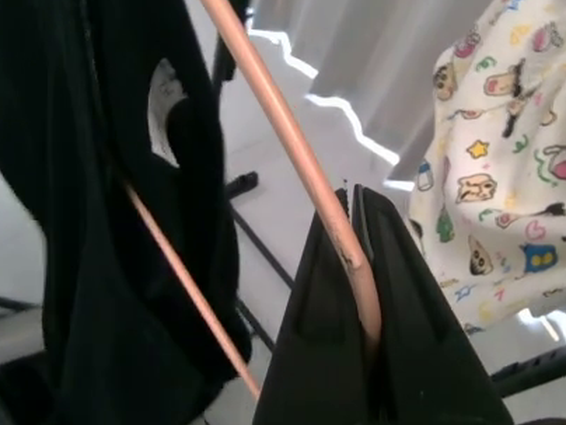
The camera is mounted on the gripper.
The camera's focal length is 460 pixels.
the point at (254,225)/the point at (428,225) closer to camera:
the point at (428,225)
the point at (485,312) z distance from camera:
0.42m
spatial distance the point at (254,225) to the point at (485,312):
0.84m
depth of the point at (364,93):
1.38m
